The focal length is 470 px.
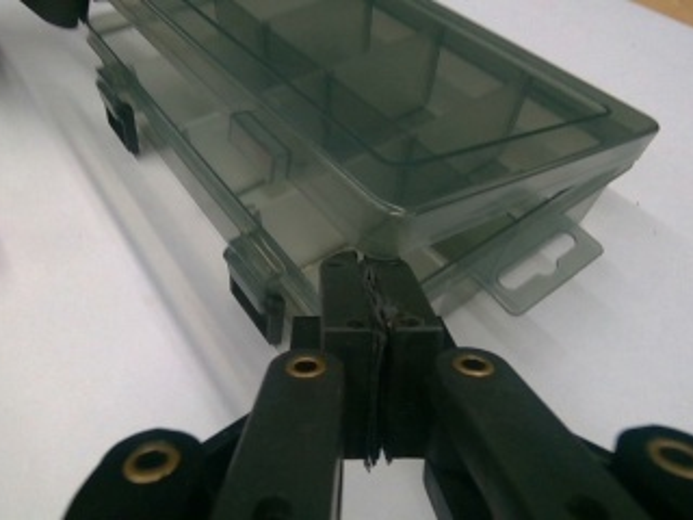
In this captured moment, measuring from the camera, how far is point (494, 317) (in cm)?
17.0

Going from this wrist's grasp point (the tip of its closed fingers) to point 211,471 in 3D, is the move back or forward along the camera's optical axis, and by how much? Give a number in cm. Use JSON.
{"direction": "back", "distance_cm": 5.6}

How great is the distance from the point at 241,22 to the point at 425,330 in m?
0.189

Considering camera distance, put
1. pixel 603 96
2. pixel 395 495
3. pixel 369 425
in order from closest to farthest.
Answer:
pixel 369 425 → pixel 395 495 → pixel 603 96

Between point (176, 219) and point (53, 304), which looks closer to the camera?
point (53, 304)

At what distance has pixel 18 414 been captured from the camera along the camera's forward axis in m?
0.138

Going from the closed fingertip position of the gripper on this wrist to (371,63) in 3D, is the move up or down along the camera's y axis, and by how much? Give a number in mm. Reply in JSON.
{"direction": "up", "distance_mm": 89}

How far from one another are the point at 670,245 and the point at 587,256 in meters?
0.078

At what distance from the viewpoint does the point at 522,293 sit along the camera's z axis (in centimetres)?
13.5

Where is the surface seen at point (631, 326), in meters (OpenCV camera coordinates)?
(0.101, 0.023, 0.172)

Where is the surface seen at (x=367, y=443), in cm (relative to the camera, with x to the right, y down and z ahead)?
(0.3, 3.0, 7.8)

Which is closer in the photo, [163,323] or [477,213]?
[477,213]

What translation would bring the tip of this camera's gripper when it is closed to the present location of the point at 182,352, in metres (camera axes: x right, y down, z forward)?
(-0.057, 0.024, 0.042)

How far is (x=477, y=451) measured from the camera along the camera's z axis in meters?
0.058

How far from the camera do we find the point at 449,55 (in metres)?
0.213

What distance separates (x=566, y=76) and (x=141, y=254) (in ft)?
0.580

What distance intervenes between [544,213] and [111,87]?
17.3cm

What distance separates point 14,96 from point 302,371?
255 mm

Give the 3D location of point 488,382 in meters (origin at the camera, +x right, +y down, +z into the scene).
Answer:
(0.020, 0.017, 0.067)

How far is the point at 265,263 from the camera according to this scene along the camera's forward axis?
0.124 metres

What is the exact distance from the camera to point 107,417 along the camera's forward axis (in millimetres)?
139

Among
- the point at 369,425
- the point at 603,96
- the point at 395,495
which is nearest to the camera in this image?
the point at 369,425

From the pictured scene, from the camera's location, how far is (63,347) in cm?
15.2

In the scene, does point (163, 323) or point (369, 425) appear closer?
point (369, 425)

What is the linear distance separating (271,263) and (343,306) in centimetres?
4.2

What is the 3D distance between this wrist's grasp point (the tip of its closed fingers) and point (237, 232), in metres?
0.049

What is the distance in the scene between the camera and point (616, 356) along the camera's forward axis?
16.4cm
